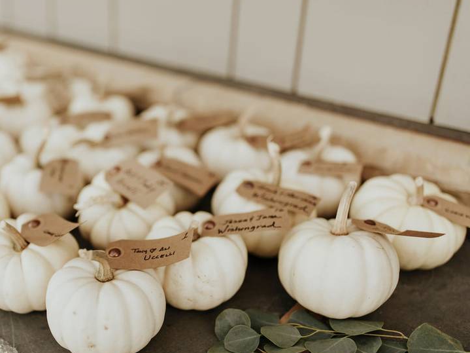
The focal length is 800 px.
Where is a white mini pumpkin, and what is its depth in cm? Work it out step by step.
Location: (337, 265)
Endpoints: (281, 248), (396, 283)
Span in the image = √((396 - 281)² + (283 - 248)²) = 120 px
Actual span ≈ 8.0 cm
Depth = focal length · actual span / span in the image = 800 · 8.0 / 120 = 53.3 cm
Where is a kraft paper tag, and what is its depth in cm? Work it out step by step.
Location: (391, 230)
Endpoints: (352, 222), (442, 235)
Span in the image = √((442 - 352)² + (235 - 222)²) = 91 px
Actual span ≈ 6.0 cm
Depth = focal length · actual span / span in the image = 800 · 6.0 / 91 = 52.7 cm
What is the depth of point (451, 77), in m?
0.642
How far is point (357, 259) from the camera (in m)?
0.524
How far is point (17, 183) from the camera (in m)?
0.655
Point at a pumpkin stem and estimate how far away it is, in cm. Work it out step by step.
Location: (344, 210)
Endpoints: (337, 234), (352, 181)
Span in the image = √((352 - 337)² + (234 - 181)²) = 55 px
Actual span ≈ 3.7 cm
Depth = focal length · actual span / span in the image = 800 · 3.7 / 55 = 53.8 cm
